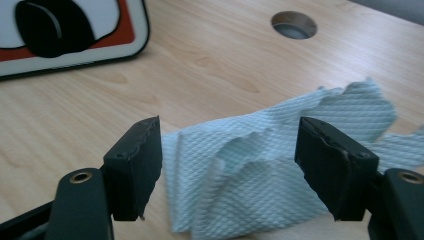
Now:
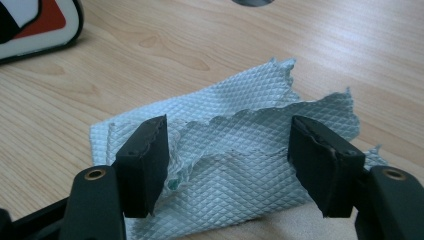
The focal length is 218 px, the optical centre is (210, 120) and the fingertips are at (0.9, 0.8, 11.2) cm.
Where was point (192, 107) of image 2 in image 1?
[248, 126]
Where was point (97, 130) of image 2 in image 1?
[167, 138]
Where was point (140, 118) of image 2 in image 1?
[205, 131]
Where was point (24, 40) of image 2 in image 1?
[97, 50]
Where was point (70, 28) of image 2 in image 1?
[138, 43]
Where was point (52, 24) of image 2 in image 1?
[123, 39]
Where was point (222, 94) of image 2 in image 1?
[274, 116]
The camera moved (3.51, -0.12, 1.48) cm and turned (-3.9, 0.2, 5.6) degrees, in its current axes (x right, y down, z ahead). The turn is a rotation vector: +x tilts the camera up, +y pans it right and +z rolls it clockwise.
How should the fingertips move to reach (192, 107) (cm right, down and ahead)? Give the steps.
Match in image 1: (248, 126)
Lens distortion: small
With the camera's turn undone = (248, 126) rotated by (3.9, -0.2, -5.6) degrees = (247, 107)
Shift in x = 247 - 192 = 55 px
Pixels from centre = 247 - 210 = 37 px
Depth = (focal length × move right - pixels from centre × move ahead) / shift = (218 × 3.51 - 37 × 1.48) / 55 = (765.18 - 54.76) / 55 = 710.42 / 55 = 12.9 cm
Right of the camera = (x - centre x) × depth / focal length = (192 - 210) × 12.9 / 218 = -1.1 cm
Down from the camera = (y - centre y) × depth / focal length = (107 - 120) × 12.9 / 218 = -0.8 cm
Offset = (right, down, depth) - fingertips = (-1.1, -0.8, 12.9) - (0.9, 0.8, 11.2) = (-2.0, -1.6, 1.7) cm
Between the fingers? no
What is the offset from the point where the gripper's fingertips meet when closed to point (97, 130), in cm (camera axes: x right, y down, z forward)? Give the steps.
Match in image 1: (167, 138)
Lens distortion: small
With the camera's turn undone = (167, 138) rotated by (3.9, -0.2, -5.6) degrees = (168, 127)
Shift in x = 168 - 97 = 71 px
Pixels from centre = 168 - 210 = -42 px
Depth = (focal length × move right - pixels from centre × move ahead) / shift = (218 × 3.51 - (-42) × 1.48) / 71 = (765.18 - (-62.16)) / 71 = 827.34 / 71 = 11.7 cm
Right of the camera = (x - centre x) × depth / focal length = (97 - 210) × 11.7 / 218 = -6.1 cm
Down from the camera = (y - centre y) × depth / focal length = (130 - 120) × 11.7 / 218 = 0.5 cm
Offset = (right, down, depth) - fingertips = (-6.1, 0.5, 11.7) - (0.9, 0.8, 11.2) = (-7.0, -0.3, 0.5) cm
Between the fingers? no
